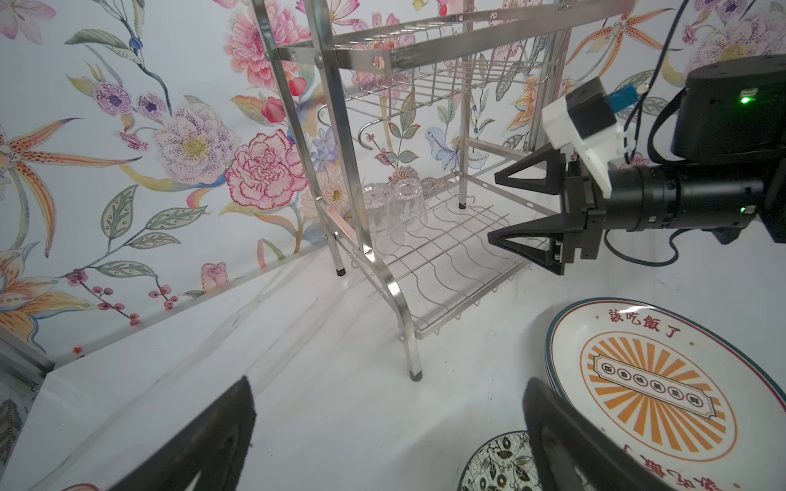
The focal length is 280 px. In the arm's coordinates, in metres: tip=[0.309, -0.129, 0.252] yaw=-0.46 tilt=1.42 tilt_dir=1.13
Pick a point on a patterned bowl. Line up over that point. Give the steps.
Patterned bowl: at (498, 464)
Spot straight below the gripper: below the picture
Gap right in the picture ≈ 0.067 m
Gap up in the picture ≈ 0.033 m
Picture right, in the arm's axes = (cos(yaw), sin(yaw)) = (cos(-0.46), sin(-0.46)) = (0.896, -0.444)
Picture up, in the arm's axes = (-sin(yaw), cos(yaw)) = (0.444, 0.896)
Move = gap right × picture right + gap up × picture up = 0.067 × (0.896, -0.444) + 0.033 × (0.444, 0.896) = (0.075, 0.000) m
Target = tip + move = (0.309, -0.129) + (0.075, 0.000) = (0.384, -0.129) m
Distance to move = √(0.075² + 0.000²) = 0.075 m
Lined up already (within 0.02 m)? 0.075 ≥ 0.02, so no
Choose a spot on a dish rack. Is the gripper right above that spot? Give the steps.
Dish rack: at (342, 128)
Spot straight below the gripper: below the picture
Gap right in the picture ≈ -0.032 m
Gap up in the picture ≈ 0.194 m
Picture right, in the arm's axes = (cos(yaw), sin(yaw)) = (cos(-0.46), sin(-0.46)) = (0.896, -0.444)
Picture up, in the arm's axes = (-sin(yaw), cos(yaw)) = (0.444, 0.896)
Move = gap right × picture right + gap up × picture up = -0.032 × (0.896, -0.444) + 0.194 × (0.444, 0.896) = (0.057, 0.188) m
Target = tip + move = (0.309, -0.129) + (0.057, 0.188) = (0.366, 0.059) m
Distance to move = √(0.057² + 0.188²) = 0.196 m
Lined up (within 0.02 m)? 0.196 ≥ 0.02, so no
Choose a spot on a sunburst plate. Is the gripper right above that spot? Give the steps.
Sunburst plate: at (654, 382)
Spot straight below the gripper: below the picture
Gap right in the picture ≈ 0.262 m
Gap up in the picture ≈ 0.106 m
Picture right, in the arm's axes = (cos(yaw), sin(yaw)) = (cos(-0.46), sin(-0.46)) = (0.896, -0.444)
Picture up, in the arm's axes = (-sin(yaw), cos(yaw)) = (0.444, 0.896)
Move = gap right × picture right + gap up × picture up = 0.262 × (0.896, -0.444) + 0.106 × (0.444, 0.896) = (0.282, -0.021) m
Target = tip + move = (0.309, -0.129) + (0.282, -0.021) = (0.591, -0.150) m
Distance to move = √(0.282² + (-0.021)²) = 0.283 m
Lined up (within 0.02 m)? 0.283 ≥ 0.02, so no
